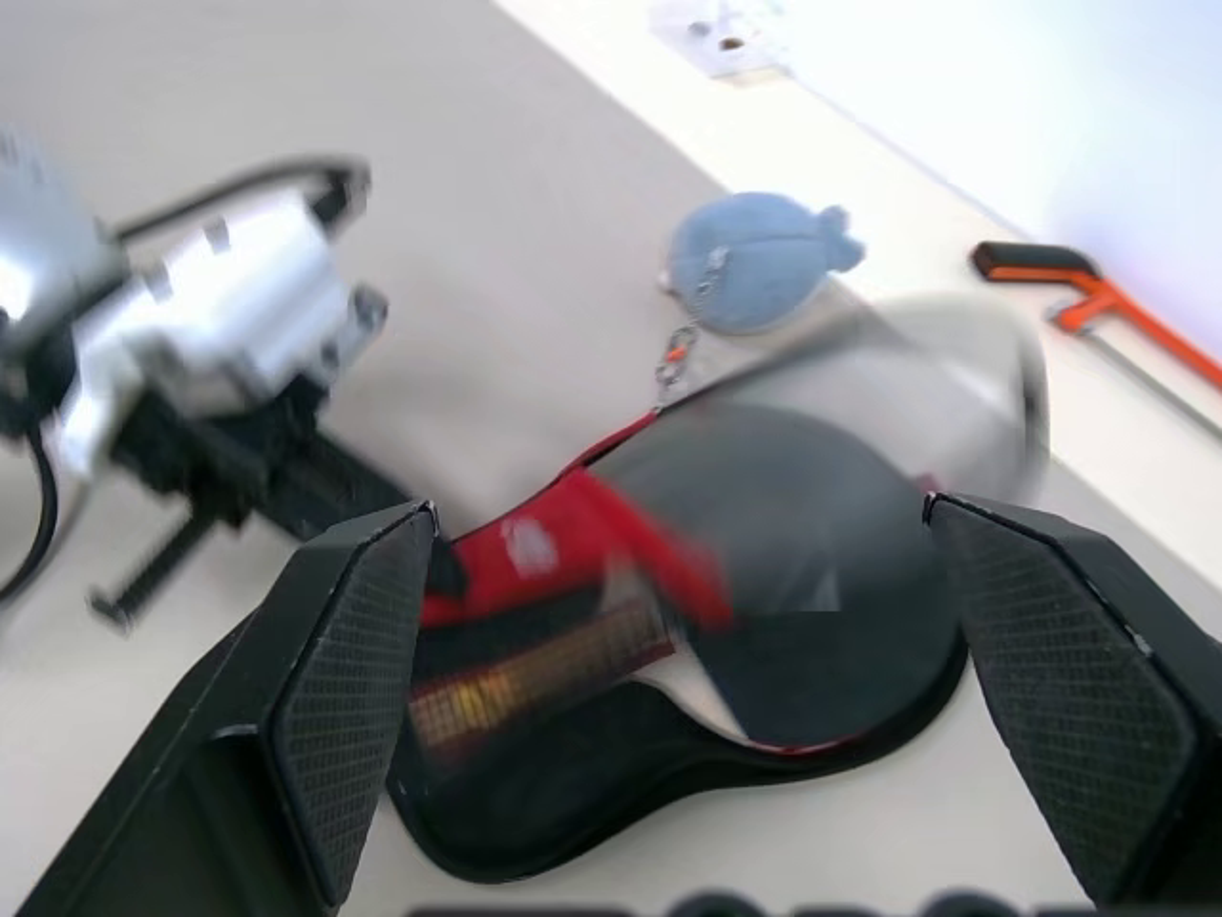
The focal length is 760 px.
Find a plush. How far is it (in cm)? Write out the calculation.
Pixel: (778, 247)
Edges: (686, 310), (809, 210)
Apparent size = √((809 - 686)² + (310 - 210)²) = 159 px
Actual size ≈ 8.5 cm
Depth = focal length × actual size / apparent size = 760 × 8.5 / 159 = 40.6 cm
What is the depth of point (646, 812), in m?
0.27
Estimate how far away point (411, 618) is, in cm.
9.7
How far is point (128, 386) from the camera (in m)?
0.19
